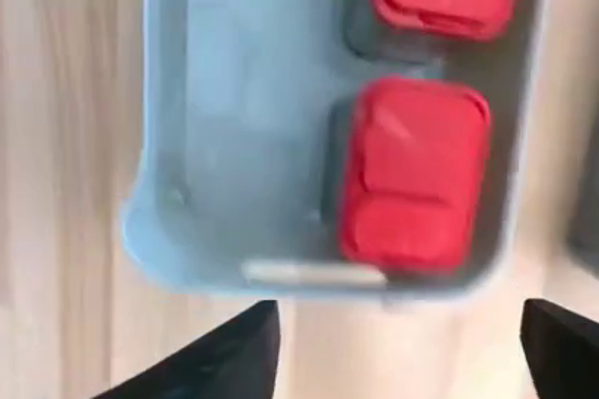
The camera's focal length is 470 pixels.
[INFO] width of the red box near (421,118): 48 millimetres.
